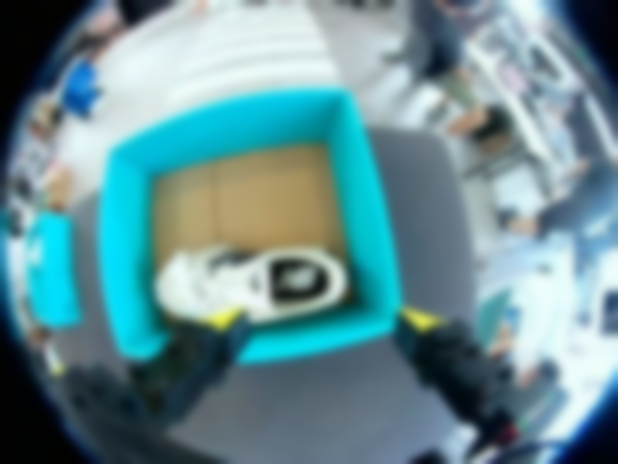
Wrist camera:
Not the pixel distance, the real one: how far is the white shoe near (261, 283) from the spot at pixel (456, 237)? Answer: Around 40.8 cm.
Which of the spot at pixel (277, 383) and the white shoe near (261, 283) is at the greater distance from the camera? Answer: The spot at pixel (277, 383) sits farther back.
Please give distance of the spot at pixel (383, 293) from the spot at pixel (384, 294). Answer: 0.3 cm
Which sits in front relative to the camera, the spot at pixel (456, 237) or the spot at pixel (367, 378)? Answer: The closer one is the spot at pixel (367, 378).
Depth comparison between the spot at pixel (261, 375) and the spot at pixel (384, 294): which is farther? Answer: My answer is the spot at pixel (261, 375).
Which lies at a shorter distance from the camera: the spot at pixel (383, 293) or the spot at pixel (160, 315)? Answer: the spot at pixel (383, 293)
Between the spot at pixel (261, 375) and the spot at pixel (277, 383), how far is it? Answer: 3.3 cm or so.
